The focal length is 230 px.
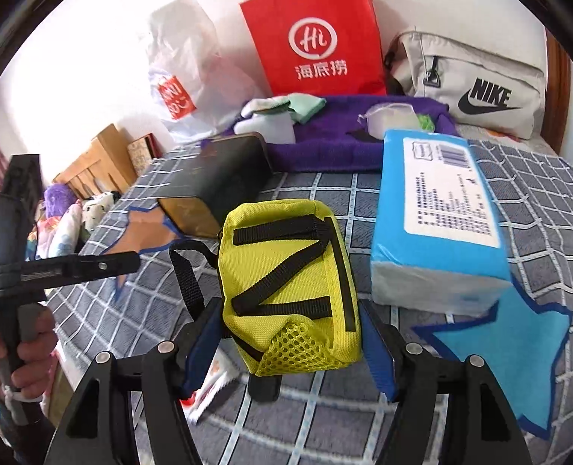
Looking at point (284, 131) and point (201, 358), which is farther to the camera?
point (284, 131)

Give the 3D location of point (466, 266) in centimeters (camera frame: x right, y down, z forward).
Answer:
(9.4, 1.7, 9.3)

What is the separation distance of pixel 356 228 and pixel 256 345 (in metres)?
0.139

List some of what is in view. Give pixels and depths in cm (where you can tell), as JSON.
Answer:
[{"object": "yellow pouch", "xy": [286, 280], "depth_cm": 11.6}, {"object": "checked blanket", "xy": [323, 419], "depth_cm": 10.5}, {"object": "grey Nike bag", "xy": [473, 85]}, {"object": "blue tissue pack", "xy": [436, 220], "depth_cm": 11.5}, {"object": "purple towel", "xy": [323, 145], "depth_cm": 24.3}]

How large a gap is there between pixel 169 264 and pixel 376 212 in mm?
222

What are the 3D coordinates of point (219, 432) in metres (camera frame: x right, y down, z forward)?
(-0.047, 0.136, 0.109)

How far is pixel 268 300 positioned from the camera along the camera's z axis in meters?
0.111

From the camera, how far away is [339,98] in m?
0.368

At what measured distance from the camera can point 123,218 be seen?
33.6cm

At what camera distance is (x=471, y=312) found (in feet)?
0.375

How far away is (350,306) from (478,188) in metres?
0.127

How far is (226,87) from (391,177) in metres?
0.380

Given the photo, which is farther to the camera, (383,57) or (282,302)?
(383,57)

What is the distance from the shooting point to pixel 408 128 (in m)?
0.259

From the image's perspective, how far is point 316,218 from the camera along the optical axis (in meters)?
0.140

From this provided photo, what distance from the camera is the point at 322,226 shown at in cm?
13.7

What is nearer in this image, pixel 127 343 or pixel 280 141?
pixel 127 343

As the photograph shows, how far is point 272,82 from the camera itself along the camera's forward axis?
0.398 meters
